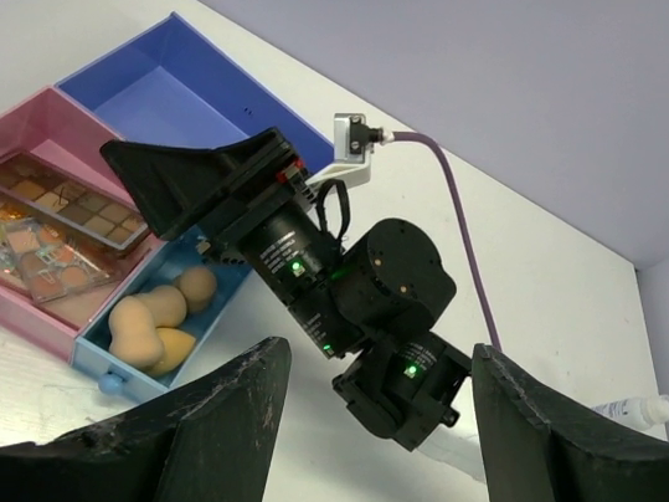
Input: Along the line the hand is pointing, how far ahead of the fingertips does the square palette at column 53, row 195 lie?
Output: About 24.2cm, forward only.
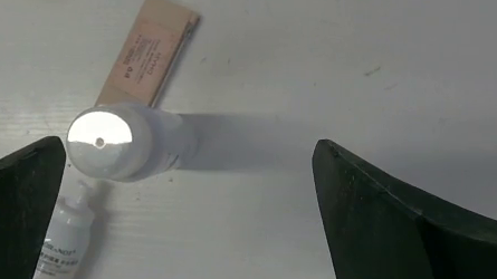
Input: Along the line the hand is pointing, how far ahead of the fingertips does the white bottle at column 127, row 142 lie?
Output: About 3.0cm, forward only.
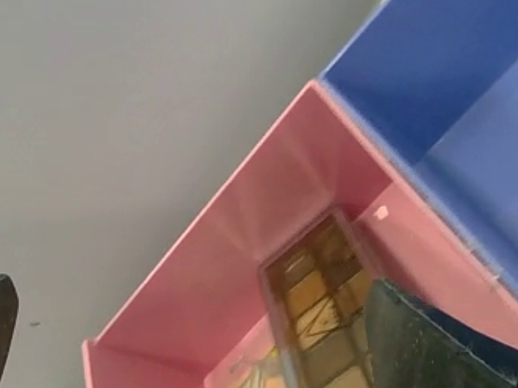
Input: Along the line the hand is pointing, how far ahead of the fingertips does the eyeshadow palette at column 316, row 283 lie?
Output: About 6.5cm, forward only.
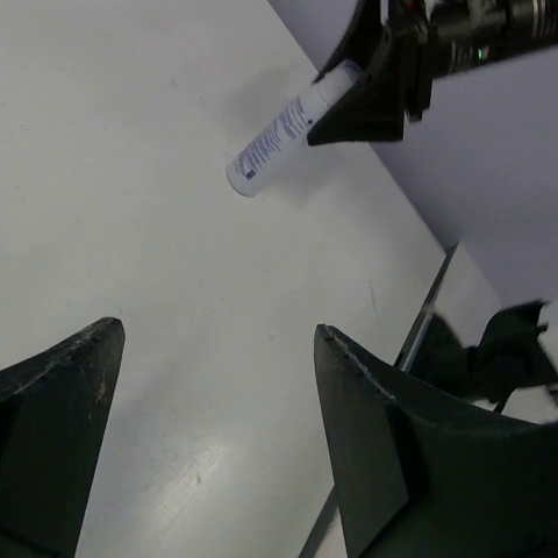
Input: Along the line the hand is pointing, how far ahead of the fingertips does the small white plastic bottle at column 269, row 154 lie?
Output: About 29.6cm, forward only.
